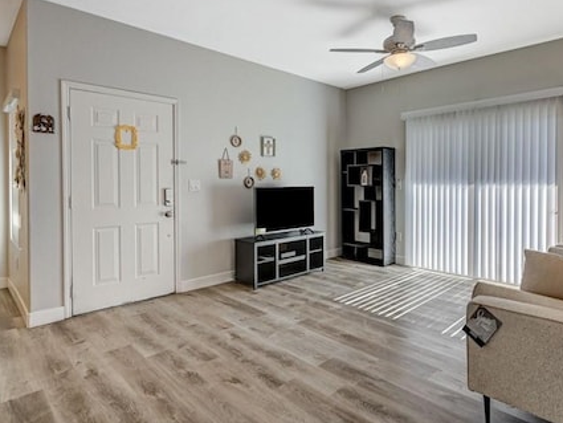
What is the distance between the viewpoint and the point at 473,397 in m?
2.05

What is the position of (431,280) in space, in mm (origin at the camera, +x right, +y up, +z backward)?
(1925, -870, -4407)

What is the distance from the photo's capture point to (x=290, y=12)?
10.4ft

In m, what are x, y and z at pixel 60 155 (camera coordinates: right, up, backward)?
(-1.97, 0.52, -3.49)

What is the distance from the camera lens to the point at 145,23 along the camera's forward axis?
12.0ft

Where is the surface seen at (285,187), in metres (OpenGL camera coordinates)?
(0.08, 0.33, -4.80)

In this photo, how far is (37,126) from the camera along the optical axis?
336 cm

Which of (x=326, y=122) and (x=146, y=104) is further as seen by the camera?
(x=326, y=122)

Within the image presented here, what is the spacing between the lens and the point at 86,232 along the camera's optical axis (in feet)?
12.1

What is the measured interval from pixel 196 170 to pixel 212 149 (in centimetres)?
33

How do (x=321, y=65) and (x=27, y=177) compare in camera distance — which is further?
(x=321, y=65)

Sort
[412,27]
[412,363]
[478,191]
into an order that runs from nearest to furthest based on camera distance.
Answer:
[412,363] → [412,27] → [478,191]

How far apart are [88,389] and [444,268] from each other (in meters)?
4.09

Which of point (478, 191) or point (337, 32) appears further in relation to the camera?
point (478, 191)

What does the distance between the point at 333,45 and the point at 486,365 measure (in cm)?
352

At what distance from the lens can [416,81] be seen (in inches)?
189

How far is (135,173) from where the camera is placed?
3910 mm

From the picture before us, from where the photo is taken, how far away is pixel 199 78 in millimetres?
4257

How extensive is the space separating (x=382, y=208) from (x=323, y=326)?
2.53 metres

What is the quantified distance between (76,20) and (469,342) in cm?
410

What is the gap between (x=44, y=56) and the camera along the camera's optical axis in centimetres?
334

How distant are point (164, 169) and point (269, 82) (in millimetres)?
1899

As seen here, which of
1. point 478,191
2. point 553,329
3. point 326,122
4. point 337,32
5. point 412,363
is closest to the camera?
point 553,329
